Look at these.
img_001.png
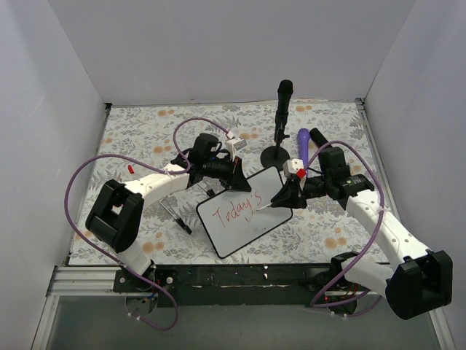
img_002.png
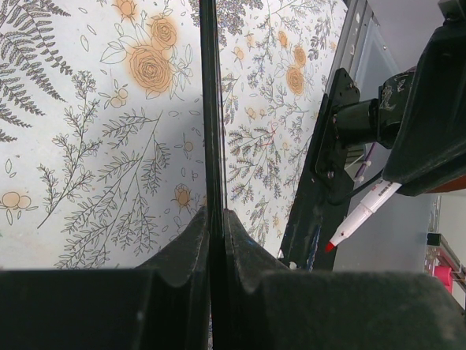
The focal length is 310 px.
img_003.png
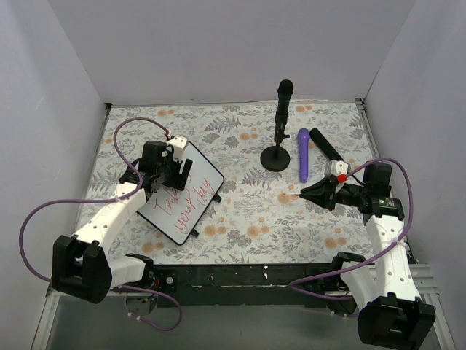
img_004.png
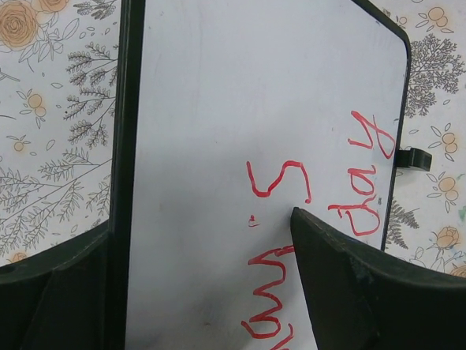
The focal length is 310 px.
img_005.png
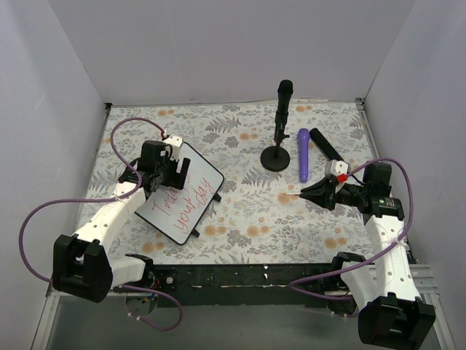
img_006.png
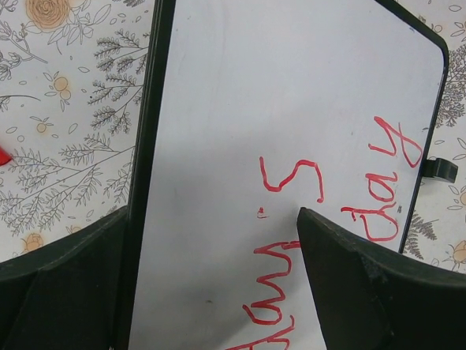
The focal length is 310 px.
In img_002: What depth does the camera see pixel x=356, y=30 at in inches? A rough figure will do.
roughly 22 inches
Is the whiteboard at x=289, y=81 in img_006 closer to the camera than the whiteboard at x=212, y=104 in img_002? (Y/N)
N
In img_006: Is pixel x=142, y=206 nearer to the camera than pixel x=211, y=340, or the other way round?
pixel x=142, y=206
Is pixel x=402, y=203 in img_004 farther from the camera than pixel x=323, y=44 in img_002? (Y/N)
N
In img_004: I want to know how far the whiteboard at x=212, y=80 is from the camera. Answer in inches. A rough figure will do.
roughly 5 inches
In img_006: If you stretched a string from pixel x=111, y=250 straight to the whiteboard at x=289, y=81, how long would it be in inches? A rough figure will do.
roughly 4 inches
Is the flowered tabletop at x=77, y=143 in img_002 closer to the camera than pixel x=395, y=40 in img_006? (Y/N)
N
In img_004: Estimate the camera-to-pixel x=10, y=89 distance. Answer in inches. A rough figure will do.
roughly 10 inches
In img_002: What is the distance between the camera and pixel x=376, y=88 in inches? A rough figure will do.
roughly 24 inches
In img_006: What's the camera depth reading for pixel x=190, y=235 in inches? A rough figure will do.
roughly 5 inches
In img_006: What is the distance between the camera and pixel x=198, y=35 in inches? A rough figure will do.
roughly 4 inches
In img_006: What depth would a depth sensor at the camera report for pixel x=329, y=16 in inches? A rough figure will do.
roughly 6 inches
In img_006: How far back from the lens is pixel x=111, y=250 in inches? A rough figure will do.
roughly 5 inches
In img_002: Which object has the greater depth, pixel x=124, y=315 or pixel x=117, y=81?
pixel x=117, y=81
